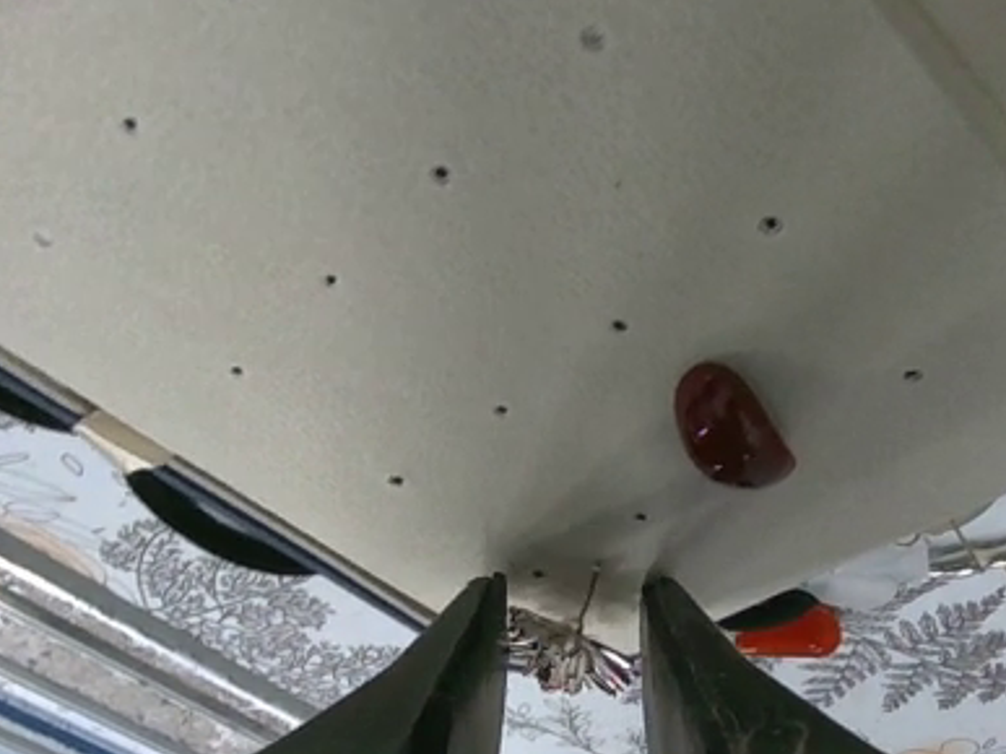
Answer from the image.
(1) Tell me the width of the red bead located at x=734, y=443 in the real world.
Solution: 0.010 meters
